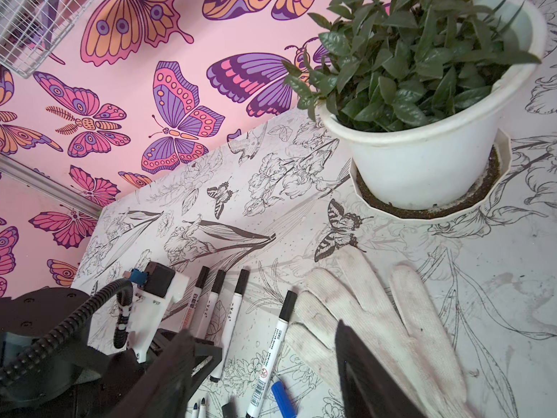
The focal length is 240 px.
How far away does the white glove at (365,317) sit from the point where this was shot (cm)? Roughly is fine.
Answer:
Estimated at 27 centimetres.
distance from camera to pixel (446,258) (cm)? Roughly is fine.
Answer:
Approximately 26 centimetres.
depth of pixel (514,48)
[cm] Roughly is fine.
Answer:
Its depth is about 18 centimetres.
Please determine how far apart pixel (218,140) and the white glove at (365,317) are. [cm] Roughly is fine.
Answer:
48 centimetres or so.
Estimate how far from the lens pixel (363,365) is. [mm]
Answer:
75 millimetres, roughly.
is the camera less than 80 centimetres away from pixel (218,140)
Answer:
yes
